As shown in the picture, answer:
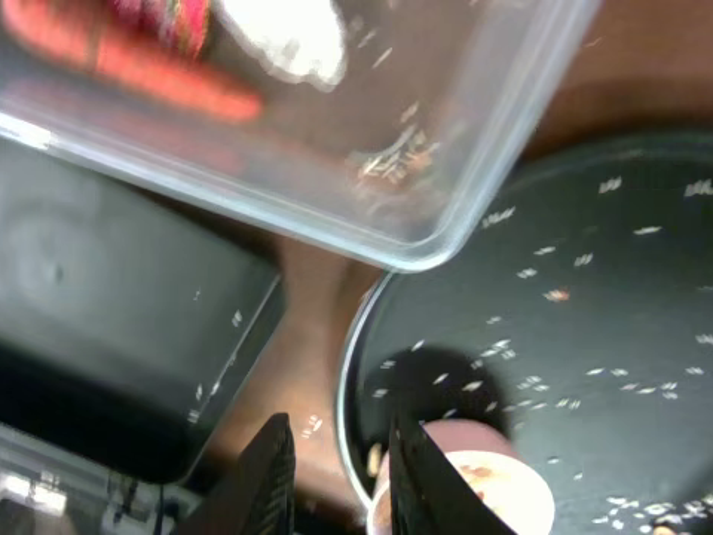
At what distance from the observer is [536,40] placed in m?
0.173

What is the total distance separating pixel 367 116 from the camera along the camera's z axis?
27.5cm

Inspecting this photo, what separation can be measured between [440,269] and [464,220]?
0.378ft

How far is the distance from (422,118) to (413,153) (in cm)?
2.0

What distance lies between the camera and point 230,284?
1.019ft

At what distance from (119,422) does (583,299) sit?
0.337 meters

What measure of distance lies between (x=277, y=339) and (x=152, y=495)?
14.9 centimetres

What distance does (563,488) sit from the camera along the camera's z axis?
1.211 ft

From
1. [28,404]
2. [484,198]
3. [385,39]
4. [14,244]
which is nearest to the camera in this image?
[484,198]

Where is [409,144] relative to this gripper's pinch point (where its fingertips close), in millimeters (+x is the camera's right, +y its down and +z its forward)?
(33, -105, 185)

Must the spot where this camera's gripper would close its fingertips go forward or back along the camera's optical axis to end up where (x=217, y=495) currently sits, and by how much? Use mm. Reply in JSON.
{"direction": "back", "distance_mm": 32}

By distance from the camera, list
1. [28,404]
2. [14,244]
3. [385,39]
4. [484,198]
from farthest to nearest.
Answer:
1. [28,404]
2. [14,244]
3. [385,39]
4. [484,198]

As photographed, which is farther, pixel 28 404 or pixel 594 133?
pixel 28 404

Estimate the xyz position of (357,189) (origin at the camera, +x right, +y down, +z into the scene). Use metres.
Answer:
(0.000, -0.047, 0.290)

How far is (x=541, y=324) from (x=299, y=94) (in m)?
0.210

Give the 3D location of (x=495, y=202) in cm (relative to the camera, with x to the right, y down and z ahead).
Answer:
(8.3, -3.8, 28.9)

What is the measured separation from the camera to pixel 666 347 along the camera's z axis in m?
0.325

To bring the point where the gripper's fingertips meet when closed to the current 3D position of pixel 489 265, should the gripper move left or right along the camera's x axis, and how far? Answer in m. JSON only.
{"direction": "right", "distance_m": 0.086}

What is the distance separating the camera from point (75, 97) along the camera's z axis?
268 millimetres

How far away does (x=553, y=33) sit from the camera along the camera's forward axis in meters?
0.169

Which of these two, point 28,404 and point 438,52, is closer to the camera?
point 438,52

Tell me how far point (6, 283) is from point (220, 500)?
32.8cm

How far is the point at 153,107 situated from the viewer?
272 millimetres

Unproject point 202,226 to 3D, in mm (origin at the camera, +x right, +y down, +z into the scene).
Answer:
(-96, -25, 298)

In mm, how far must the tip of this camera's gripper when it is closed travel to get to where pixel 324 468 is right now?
297

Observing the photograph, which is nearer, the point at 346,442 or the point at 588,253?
the point at 588,253

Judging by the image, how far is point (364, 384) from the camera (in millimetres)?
337
